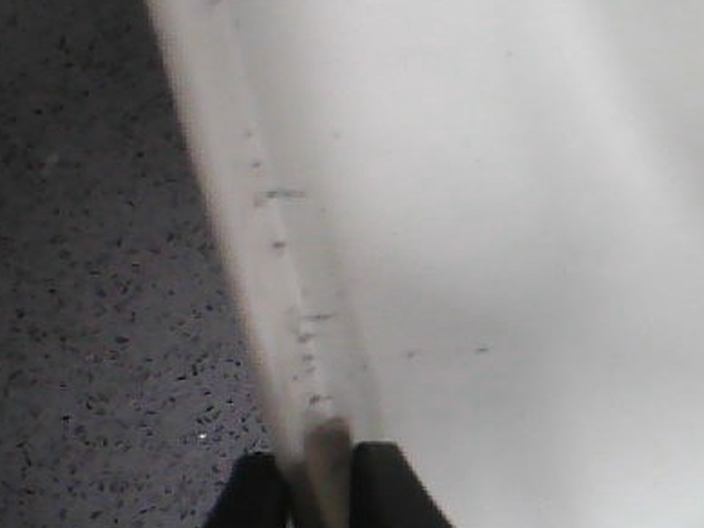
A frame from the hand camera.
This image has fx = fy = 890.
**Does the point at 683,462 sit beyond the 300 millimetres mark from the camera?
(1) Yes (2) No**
2

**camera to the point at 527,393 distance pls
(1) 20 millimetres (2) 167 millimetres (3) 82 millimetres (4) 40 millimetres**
2

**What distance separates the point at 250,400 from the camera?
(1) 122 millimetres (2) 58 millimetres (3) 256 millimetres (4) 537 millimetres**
3

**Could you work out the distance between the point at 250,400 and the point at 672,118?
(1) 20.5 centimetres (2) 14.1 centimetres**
2

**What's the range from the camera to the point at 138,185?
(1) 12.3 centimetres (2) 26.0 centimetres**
2

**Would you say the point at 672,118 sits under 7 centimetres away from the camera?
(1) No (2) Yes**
1

